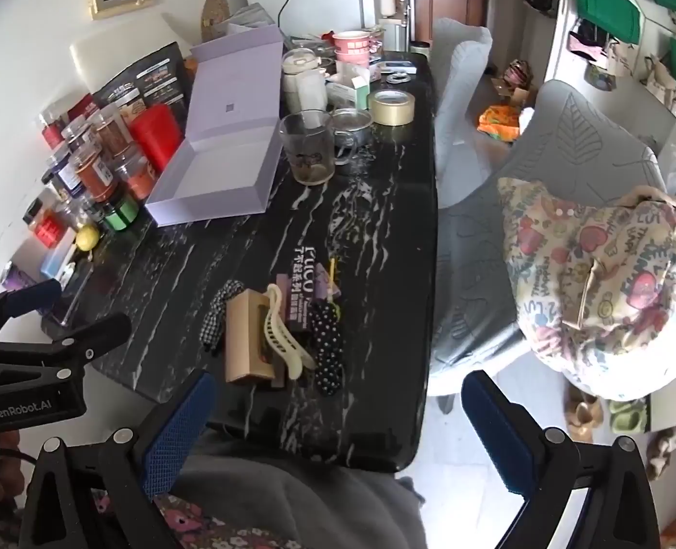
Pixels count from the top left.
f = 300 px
Query: What's the depth of point (290, 261) in this frame?
Result: 16.1 inches
Query: In this picture, how far from the camera is point (398, 398)?
Result: 11.8 inches
Query: Tell me how far into the scene point (512, 56) sits, measured from the camera.
Result: 77.1 inches
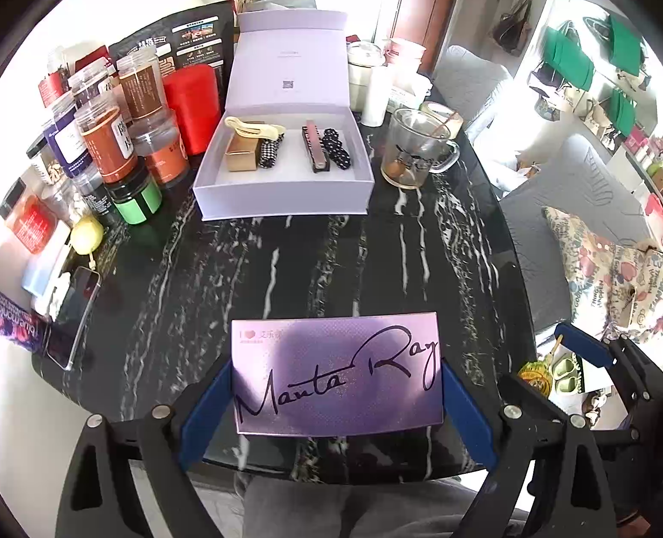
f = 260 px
Query: What's the depth of point (450, 470) in this frame?
Result: 7.8 inches
Query: In this picture, how far from the camera is point (514, 472)?
Result: 1.5 inches
Query: Tell me how far into the scene point (453, 131) sits, measured from the camera.
Result: 19.4 inches
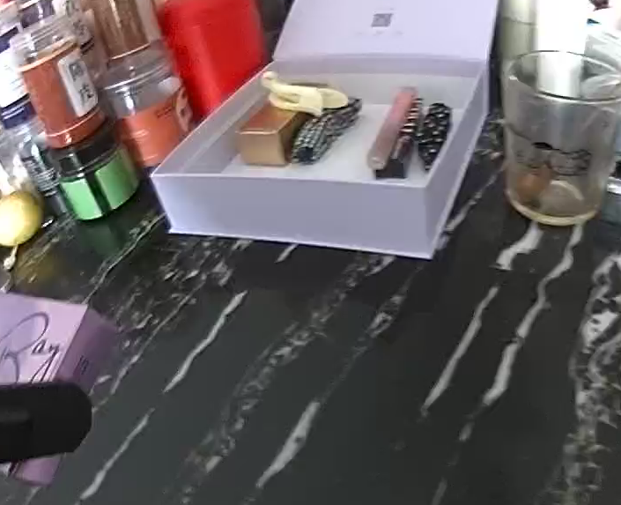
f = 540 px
Query: What's the depth of point (6, 263) in this frame?
Result: 19.3 inches
Query: In this picture, how far from the camera is point (292, 144)?
Result: 19.1 inches
Query: Tell me how far into the scene point (139, 223) sits, measured from the camera.
Result: 19.0 inches
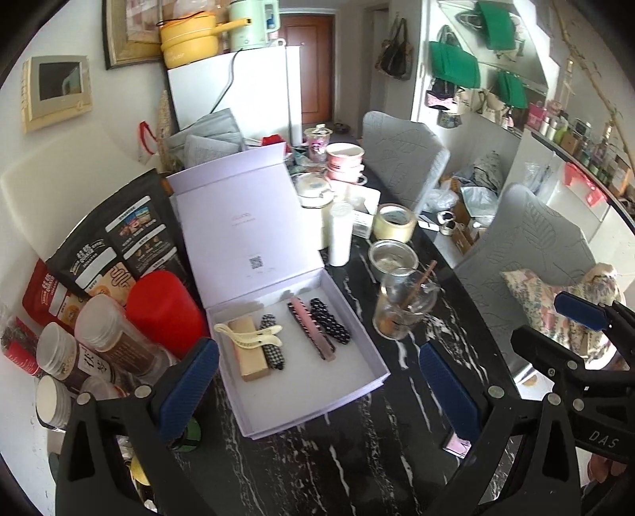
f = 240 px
Query: What's the depth of point (441, 357) in this frame?
Result: 3.5 inches
Query: In this picture, how far from the camera is point (312, 169)?
Result: 28.4 inches
Query: Tell me how far into the scene point (409, 380) sits, measured from the camera.
Result: 14.0 inches
